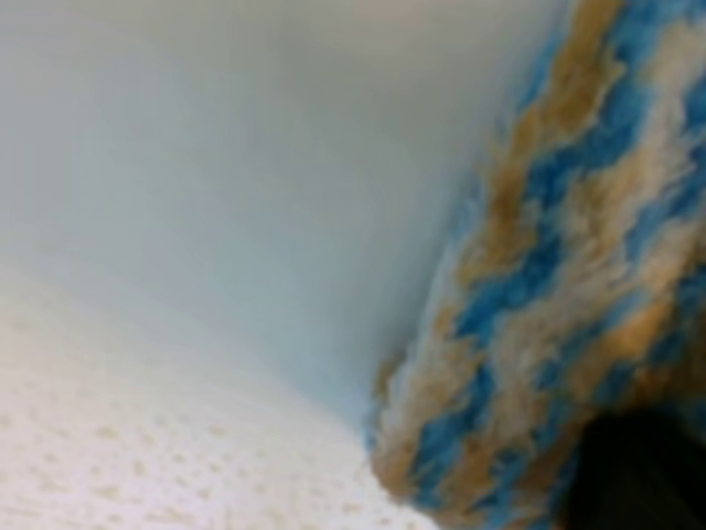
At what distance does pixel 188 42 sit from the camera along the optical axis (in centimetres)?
9.2

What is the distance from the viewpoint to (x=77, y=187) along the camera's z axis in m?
0.099

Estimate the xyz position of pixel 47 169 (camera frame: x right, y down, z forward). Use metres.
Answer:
(-0.042, -0.017, 0.097)

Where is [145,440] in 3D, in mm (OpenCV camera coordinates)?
(-34, 27, 119)

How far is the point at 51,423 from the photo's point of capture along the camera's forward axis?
11.5 cm

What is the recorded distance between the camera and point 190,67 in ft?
0.308

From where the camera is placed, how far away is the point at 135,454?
4.72 inches

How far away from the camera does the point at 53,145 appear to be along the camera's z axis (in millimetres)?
96

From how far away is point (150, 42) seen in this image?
0.301ft

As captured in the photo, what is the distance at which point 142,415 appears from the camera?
0.383ft

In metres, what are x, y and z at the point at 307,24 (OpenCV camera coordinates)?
(-0.005, -0.036, 0.093)

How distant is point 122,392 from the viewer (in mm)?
114
